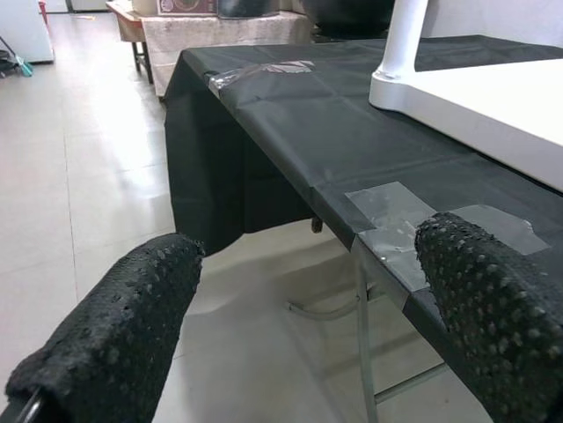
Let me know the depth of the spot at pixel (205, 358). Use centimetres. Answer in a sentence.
The range from the camera to the spot at pixel (205, 358) is 92.6 centimetres.
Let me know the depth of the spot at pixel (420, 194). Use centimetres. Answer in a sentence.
The range from the camera to the spot at pixel (420, 194) is 31.0 centimetres.
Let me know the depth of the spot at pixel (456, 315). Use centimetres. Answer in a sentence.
The range from the camera to the spot at pixel (456, 315) is 8.1 centimetres.
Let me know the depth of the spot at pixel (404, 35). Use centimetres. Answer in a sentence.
The range from the camera to the spot at pixel (404, 35) is 44.7 centimetres.
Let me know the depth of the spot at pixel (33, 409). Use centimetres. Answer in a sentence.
The range from the camera to the spot at pixel (33, 409) is 5.3 centimetres.
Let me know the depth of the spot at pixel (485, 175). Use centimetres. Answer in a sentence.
The range from the camera to the spot at pixel (485, 175) is 34.5 centimetres.
